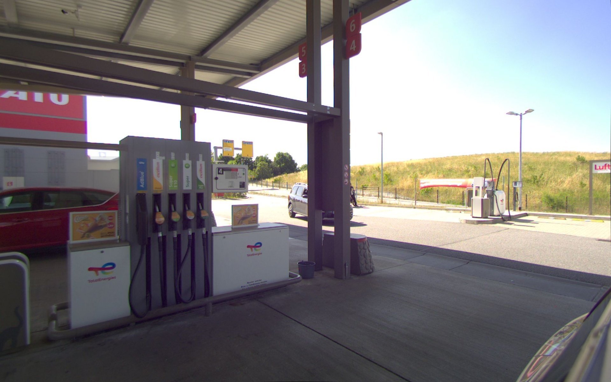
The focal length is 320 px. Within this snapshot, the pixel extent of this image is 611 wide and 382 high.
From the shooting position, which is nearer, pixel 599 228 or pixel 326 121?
pixel 326 121

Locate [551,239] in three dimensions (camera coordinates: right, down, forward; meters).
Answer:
(7.25, 1.45, 9.18)

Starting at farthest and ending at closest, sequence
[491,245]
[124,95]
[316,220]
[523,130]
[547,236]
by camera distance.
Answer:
1. [523,130]
2. [547,236]
3. [491,245]
4. [316,220]
5. [124,95]

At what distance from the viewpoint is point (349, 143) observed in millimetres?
5244

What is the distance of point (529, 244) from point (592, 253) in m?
1.22

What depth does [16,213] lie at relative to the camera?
6120 millimetres

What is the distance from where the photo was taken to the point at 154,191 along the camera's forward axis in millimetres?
3523

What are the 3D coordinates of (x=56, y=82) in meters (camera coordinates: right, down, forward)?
(-2.61, -1.07, 3.37)

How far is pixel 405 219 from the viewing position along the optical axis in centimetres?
1406

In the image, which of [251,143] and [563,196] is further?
[251,143]

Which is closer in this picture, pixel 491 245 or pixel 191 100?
pixel 191 100

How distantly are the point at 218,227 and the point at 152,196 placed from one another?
42.7 inches

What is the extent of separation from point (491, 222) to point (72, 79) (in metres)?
13.6

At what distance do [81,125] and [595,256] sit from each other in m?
30.7

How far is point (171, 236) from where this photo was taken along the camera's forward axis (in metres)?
9.14

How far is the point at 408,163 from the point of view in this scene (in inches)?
2260

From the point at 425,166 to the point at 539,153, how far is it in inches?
738

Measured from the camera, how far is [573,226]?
1156cm

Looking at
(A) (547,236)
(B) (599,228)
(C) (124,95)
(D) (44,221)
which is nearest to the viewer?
(C) (124,95)

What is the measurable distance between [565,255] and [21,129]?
102ft

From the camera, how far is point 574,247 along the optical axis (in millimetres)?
7976

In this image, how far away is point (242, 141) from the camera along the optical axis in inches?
2387

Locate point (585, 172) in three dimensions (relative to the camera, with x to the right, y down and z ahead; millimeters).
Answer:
(31760, -1571, 35300)
